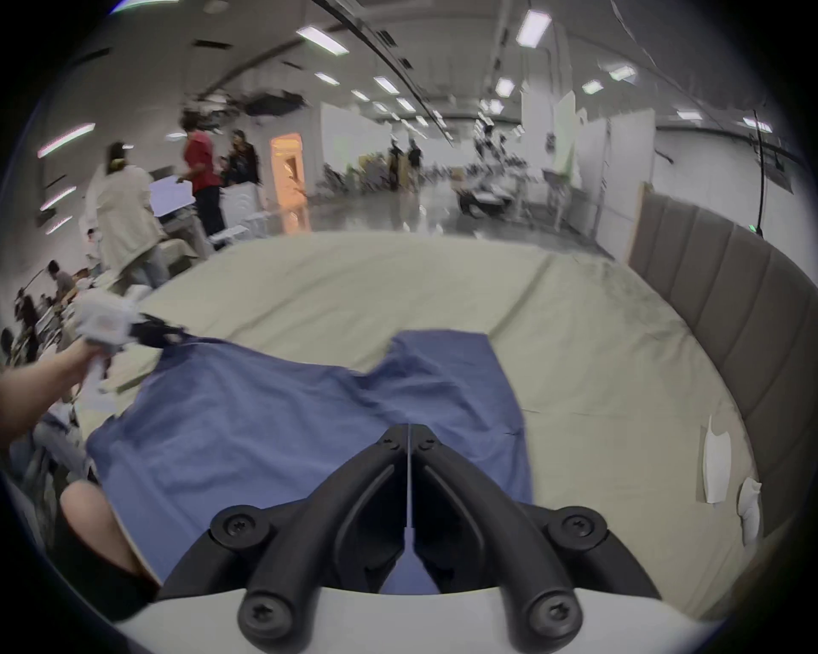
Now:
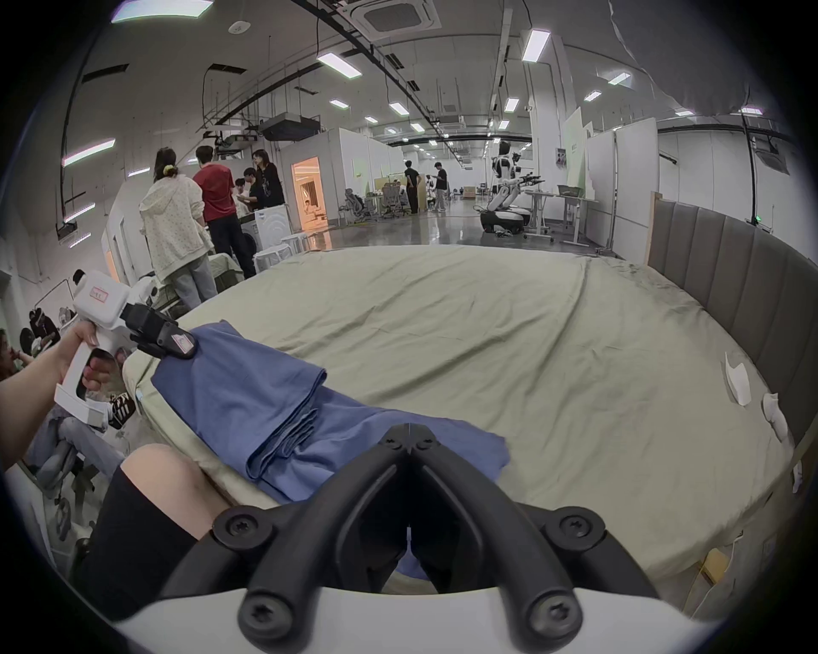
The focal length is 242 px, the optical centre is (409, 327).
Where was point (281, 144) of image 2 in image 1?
[262, 119]
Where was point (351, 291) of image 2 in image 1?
[244, 296]
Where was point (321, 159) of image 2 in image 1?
[303, 135]
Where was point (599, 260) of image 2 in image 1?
[566, 257]
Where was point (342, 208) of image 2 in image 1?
[319, 184]
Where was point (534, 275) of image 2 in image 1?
[463, 276]
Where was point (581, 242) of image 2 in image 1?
[563, 229]
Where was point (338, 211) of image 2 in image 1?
[316, 187]
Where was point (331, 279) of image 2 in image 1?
[242, 277]
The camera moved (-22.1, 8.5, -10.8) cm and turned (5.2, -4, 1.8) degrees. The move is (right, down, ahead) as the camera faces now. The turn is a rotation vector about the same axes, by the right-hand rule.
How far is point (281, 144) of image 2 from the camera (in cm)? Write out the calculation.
Same point in image 1: (262, 119)
Lens distortion: too large to triangulate
Estimated depth ≈ 568.3 cm
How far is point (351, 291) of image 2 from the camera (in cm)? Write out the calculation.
Same point in image 1: (244, 296)
Lens distortion: too large to triangulate
Estimated depth ≈ 67.0 cm
